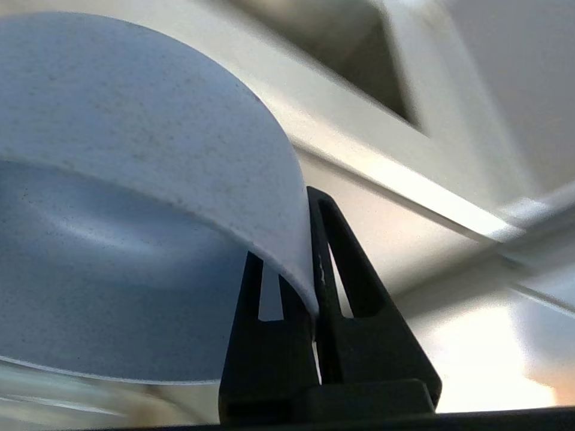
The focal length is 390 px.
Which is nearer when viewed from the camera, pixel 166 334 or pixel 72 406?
pixel 166 334

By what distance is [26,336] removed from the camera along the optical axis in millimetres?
143

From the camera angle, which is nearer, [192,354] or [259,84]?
[192,354]

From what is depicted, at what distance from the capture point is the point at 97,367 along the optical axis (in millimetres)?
149

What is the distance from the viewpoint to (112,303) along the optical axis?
6.38 inches

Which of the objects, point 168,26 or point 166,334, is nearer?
point 166,334

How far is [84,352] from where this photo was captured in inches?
5.90

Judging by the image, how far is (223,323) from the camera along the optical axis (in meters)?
0.158

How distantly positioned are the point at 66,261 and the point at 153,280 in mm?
37

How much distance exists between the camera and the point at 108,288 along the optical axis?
0.164 meters

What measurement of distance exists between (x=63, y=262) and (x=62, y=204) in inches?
0.97

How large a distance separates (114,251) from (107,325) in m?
0.032

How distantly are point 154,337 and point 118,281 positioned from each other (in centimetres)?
3.0

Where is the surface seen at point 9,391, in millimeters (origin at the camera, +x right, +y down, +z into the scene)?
(-323, 205, 429)

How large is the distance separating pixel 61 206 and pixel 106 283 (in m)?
0.037

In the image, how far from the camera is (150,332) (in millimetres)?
159

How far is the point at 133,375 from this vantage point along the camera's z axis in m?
0.149

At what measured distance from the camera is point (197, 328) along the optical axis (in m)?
0.159

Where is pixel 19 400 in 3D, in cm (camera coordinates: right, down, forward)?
(-31.3, 21.6, 43.0)

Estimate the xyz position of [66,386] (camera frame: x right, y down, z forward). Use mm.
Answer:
(-270, 209, 454)

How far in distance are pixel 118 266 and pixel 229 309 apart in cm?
5.4
